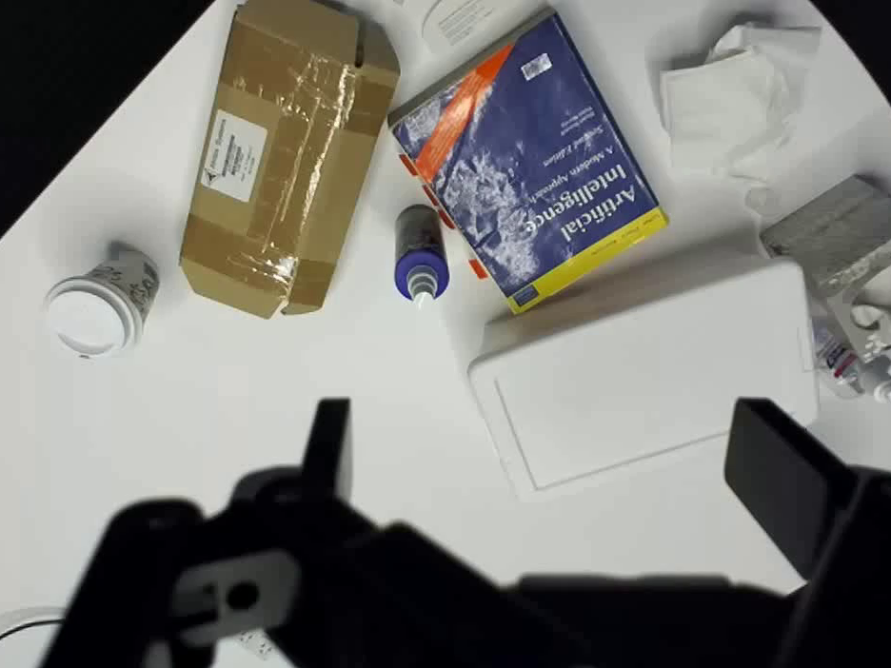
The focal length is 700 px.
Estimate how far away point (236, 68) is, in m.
0.629
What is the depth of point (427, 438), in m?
0.883
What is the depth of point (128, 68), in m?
1.396
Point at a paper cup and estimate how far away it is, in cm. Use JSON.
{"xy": [98, 305], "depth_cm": 65.6}
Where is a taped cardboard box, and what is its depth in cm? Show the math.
Position in the image: (309, 74)
Endpoints: (207, 132), (362, 184)
Size in pixels = √((362 - 207)² + (184 - 132)²) = 163 px
Real size ≈ 15.2 cm
Distance = focal length · real size / size in pixels = 700 · 15.2 / 163 = 65.3 cm
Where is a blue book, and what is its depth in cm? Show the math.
Position in the image: (517, 155)
Endpoints: (466, 63), (591, 269)
Size in pixels = √((591 - 466)² + (269 - 63)²) = 241 px
Real size ≈ 24.9 cm
Distance = focal length · real size / size in pixels = 700 · 24.9 / 241 = 72.3 cm
